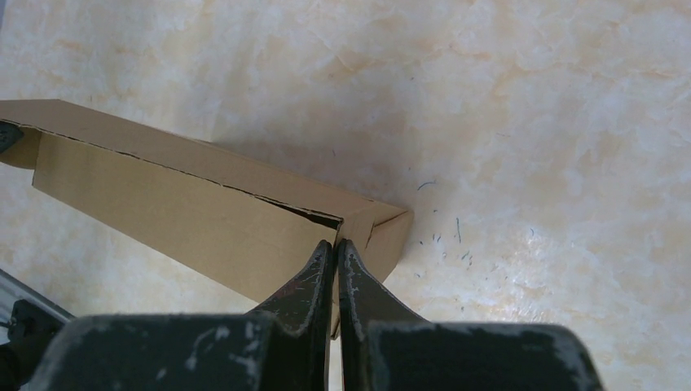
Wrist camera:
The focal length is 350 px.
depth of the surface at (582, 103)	31.1 cm
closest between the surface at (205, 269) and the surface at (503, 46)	the surface at (205, 269)
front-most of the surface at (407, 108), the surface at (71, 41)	the surface at (407, 108)
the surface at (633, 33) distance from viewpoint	29.7 cm
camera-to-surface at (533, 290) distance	33.1 cm
